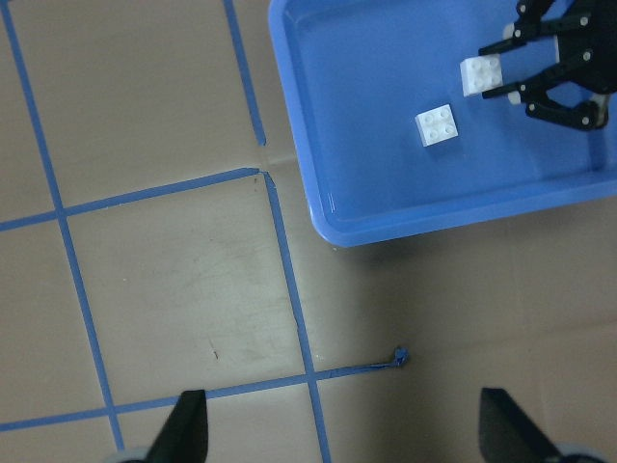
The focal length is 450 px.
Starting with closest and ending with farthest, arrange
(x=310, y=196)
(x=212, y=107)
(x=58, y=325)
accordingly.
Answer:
(x=310, y=196) < (x=212, y=107) < (x=58, y=325)

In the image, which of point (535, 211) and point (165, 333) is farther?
point (165, 333)

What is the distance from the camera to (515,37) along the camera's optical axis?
38.2 cm

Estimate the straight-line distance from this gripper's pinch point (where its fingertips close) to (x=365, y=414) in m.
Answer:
0.382

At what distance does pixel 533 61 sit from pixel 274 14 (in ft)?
0.872

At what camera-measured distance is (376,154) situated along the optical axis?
47.6 cm

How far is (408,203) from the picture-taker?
0.478 metres

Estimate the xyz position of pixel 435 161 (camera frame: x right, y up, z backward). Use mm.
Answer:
(130, 73, -472)

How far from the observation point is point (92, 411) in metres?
0.533

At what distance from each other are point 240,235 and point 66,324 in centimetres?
23.6

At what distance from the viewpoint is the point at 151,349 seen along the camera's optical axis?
0.519 metres

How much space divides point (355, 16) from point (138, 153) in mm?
277

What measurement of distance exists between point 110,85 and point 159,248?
18.7 centimetres

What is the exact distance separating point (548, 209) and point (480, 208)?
0.272 ft

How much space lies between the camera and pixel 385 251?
1.598ft

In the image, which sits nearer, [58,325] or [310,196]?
[310,196]

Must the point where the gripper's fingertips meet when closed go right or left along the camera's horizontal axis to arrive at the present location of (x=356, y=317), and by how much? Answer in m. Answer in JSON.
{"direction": "right", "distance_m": 0.037}

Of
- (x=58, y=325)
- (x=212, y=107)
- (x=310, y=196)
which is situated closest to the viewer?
(x=310, y=196)

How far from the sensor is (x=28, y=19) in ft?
1.602

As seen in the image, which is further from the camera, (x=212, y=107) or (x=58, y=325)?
(x=58, y=325)

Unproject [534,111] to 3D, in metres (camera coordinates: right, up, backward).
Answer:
(0.192, 0.103, -0.385)

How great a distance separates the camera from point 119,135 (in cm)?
49.6

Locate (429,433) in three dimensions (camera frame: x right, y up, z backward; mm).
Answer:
(132, -230, -505)

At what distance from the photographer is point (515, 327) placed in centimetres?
48.5

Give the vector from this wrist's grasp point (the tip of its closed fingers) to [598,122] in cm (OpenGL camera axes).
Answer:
(21.3, 14.3, -18.9)

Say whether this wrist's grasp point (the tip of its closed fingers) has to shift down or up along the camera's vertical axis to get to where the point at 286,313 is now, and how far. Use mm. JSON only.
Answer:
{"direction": "down", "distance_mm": 34}

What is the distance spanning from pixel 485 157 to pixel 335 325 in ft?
0.795
